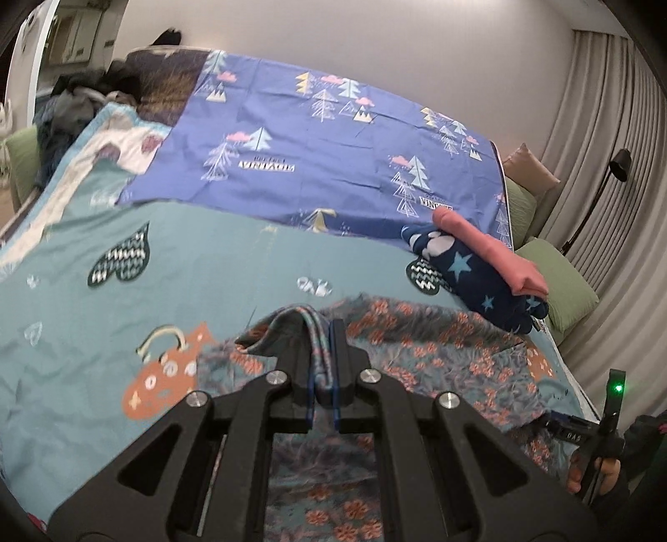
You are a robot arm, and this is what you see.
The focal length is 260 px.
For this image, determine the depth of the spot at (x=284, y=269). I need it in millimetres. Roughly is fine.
363 mm from the camera.

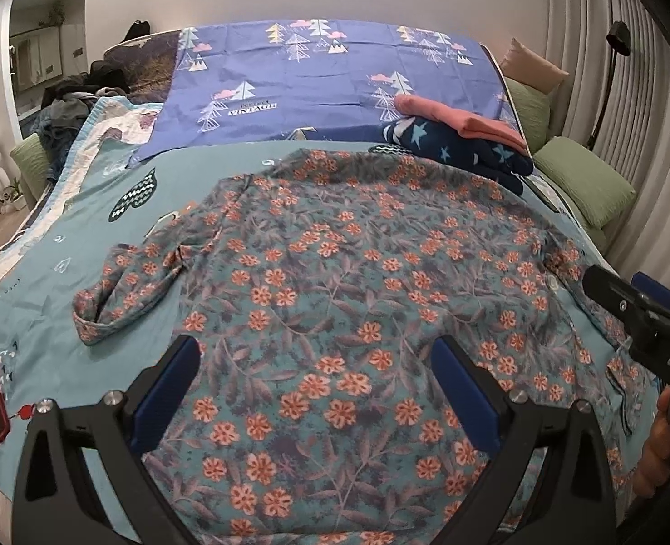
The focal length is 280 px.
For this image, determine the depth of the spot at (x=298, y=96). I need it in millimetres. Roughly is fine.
795 mm from the camera.

